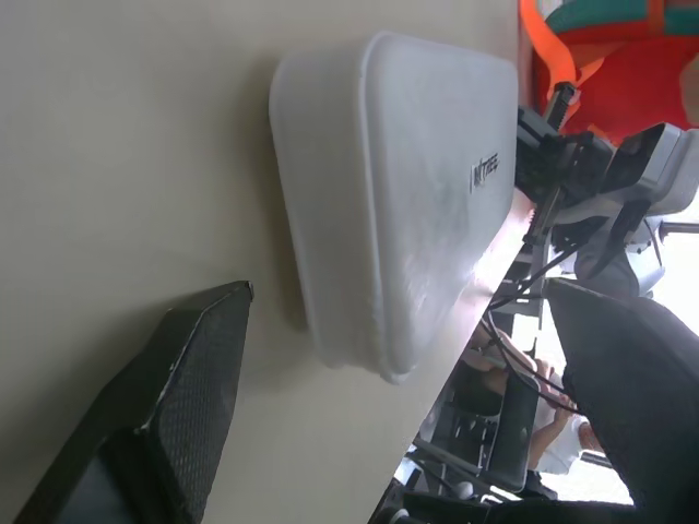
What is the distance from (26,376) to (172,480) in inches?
1.26

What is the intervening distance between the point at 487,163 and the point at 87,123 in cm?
13.3

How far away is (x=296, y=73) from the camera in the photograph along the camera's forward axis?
3.46 inches

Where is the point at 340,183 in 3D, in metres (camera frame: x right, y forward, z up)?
(-0.002, 0.089, 0.016)

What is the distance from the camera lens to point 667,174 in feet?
0.723

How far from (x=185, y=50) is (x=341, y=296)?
0.201 feet

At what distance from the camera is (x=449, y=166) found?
0.397 feet

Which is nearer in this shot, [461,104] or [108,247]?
[108,247]

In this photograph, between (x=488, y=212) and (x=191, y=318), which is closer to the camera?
(x=191, y=318)

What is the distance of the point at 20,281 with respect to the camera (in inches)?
2.67

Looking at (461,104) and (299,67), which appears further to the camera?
(461,104)

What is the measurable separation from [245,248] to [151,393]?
53mm

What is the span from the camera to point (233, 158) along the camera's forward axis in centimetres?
10.0

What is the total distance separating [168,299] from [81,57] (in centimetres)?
4.7

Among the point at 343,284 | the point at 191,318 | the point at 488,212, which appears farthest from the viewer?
the point at 488,212

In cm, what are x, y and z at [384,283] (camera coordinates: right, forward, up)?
(0.8, 9.5, -0.4)

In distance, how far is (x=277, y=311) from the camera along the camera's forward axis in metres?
0.119

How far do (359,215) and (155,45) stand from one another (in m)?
0.051

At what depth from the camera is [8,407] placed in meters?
0.068

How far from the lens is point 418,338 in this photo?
105 millimetres

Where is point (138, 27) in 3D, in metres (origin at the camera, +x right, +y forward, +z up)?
(-0.038, 0.077, 0.043)

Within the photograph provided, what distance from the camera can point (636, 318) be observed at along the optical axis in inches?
2.85

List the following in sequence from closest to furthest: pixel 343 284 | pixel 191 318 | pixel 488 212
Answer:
pixel 191 318, pixel 343 284, pixel 488 212
